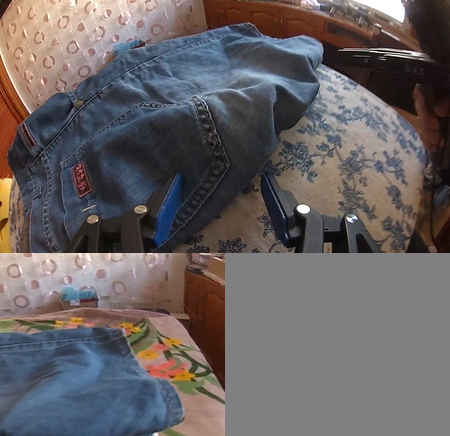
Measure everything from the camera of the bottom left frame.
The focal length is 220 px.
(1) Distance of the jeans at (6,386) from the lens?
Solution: Looks like 24.0 cm.
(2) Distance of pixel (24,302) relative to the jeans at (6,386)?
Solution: Best guess: 188.6 cm.
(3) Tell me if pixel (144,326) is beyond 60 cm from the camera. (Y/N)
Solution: Y
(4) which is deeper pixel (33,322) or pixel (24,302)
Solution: Pixel (24,302) is further.
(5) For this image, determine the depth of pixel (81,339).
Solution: It's about 33.1 cm away.
